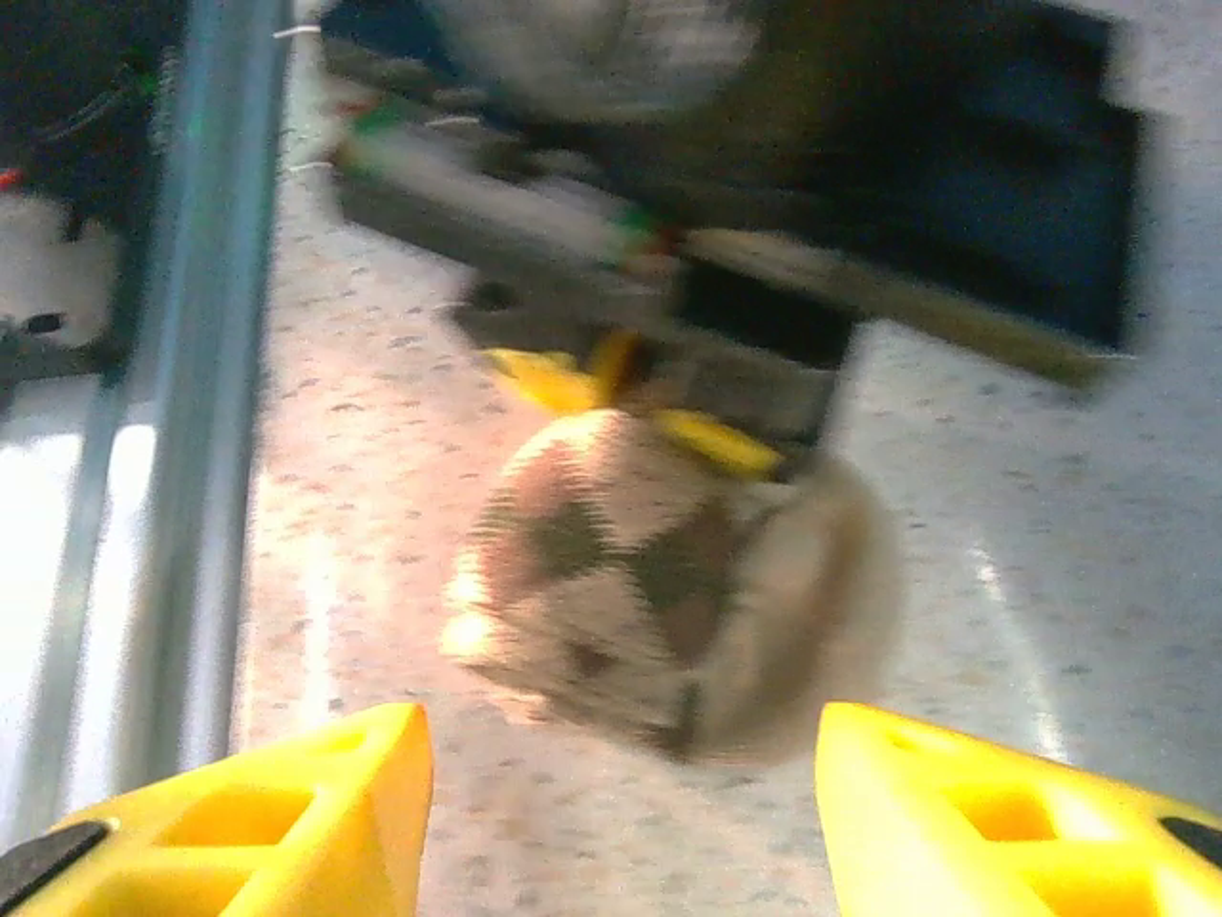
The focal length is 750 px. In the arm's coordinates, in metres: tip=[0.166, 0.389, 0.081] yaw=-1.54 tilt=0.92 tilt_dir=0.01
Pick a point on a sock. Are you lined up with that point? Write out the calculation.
Sock: at (650, 575)
Where the gripper would land if lowered vertically: (615, 782)
Error right in the image ~ 0.005 m
Error up in the image ~ 0.031 m
Image right, in the arm's axes = (cos(yaw), sin(yaw)) = (cos(-1.54), sin(-1.54)) = (0.031, -1.000)
Image up, in the arm's axes = (-sin(yaw), cos(yaw)) = (1.000, 0.031)
Move = error right * image right + error up * image up = 0.005 * (0.031, -1.000) + 0.031 * (1.000, 0.031) = (0.031, -0.004) m
New position = tip + move = (0.166, 0.389) + (0.031, -0.004) = (0.197, 0.385) m
Length of the move = sqrt(0.031**2 + (-0.004)**2) = 0.031 m
Lined up (within 0.02 m)? 0.031 >= 0.02, so no
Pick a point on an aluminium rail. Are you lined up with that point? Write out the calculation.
Aluminium rail: at (193, 383)
Where the gripper would land if lowered vertically: (615, 782)
Error right in the image ~ -0.113 m
Error up in the image ~ 0.099 m
Image right, in the arm's axes = (cos(yaw), sin(yaw)) = (cos(-1.54), sin(-1.54)) = (0.031, -1.000)
Image up, in the arm's axes = (-sin(yaw), cos(yaw)) = (1.000, 0.031)
Move = error right * image right + error up * image up = -0.113 * (0.031, -1.000) + 0.099 * (1.000, 0.031) = (0.095, 0.116) m
New position = tip + move = (0.166, 0.389) + (0.095, 0.116) = (0.261, 0.505) m
Length of the move = sqrt(0.095**2 + 0.116**2) = 0.150 m
Lined up (within 0.02 m)? 0.150 >= 0.02, so no
